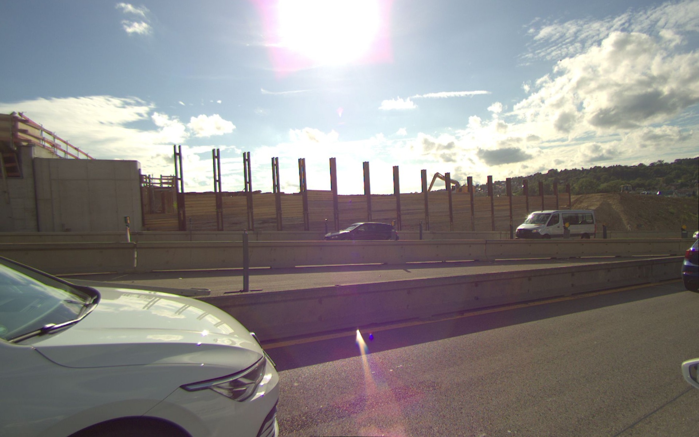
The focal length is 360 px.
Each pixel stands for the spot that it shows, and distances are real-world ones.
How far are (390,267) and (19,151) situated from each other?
1982 cm

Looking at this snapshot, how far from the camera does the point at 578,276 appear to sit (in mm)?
8004

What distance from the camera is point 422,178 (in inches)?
1258

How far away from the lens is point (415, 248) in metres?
13.1

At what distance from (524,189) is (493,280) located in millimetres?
37912

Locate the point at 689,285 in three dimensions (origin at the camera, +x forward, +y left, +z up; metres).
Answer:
(8.57, -8.05, -1.48)

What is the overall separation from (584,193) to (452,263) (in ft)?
157

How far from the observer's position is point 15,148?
58.4 ft

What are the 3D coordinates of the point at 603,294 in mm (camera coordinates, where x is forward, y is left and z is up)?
(7470, -5240, -1477)

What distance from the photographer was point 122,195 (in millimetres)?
20481

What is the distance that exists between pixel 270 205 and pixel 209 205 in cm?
391

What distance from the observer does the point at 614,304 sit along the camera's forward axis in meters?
6.62

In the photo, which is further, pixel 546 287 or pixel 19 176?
pixel 19 176

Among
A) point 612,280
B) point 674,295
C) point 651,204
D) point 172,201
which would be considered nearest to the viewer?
point 674,295

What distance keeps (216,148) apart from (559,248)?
19.6m

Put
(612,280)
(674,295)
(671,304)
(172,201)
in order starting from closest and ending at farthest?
(671,304)
(674,295)
(612,280)
(172,201)

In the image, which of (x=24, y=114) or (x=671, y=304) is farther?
(x=24, y=114)

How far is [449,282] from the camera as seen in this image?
603 cm

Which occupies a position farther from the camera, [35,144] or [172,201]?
[172,201]

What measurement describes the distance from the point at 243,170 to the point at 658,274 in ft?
70.2

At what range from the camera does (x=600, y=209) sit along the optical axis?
137 ft

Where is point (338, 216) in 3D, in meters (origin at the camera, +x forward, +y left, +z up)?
(27.22, 1.04, 0.33)

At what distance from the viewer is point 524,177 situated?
132ft
